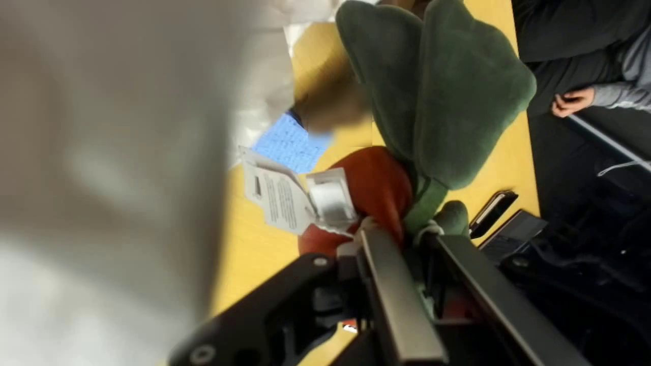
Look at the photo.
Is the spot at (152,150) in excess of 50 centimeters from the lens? no
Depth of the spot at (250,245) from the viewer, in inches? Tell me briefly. From where the picture was taken, the spot at (250,245) is about 21.0 inches away.
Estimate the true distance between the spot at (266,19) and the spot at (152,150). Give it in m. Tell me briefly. Taking depth into account, the spot at (266,19) and the spot at (152,150) are 0.163 meters apart.
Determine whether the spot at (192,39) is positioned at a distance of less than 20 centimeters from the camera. no
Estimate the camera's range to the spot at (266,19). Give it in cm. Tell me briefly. The depth of the spot at (266,19) is 32.8 centimeters.
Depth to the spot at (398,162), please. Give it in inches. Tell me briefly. The spot at (398,162) is at a depth of 6.0 inches.
